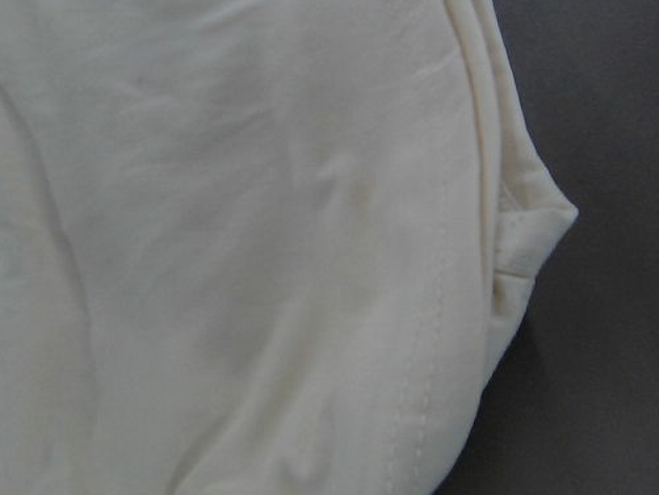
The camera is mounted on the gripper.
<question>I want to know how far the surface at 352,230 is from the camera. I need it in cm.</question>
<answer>around 21.5 cm</answer>
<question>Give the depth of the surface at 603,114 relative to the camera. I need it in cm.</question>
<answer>around 21.1 cm</answer>
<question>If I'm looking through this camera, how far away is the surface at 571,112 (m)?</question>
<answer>around 0.213 m</answer>
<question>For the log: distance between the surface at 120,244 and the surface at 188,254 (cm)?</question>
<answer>around 2.9 cm</answer>
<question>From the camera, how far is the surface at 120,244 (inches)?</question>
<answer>around 9.2 in</answer>
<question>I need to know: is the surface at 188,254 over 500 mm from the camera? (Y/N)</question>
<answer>N</answer>
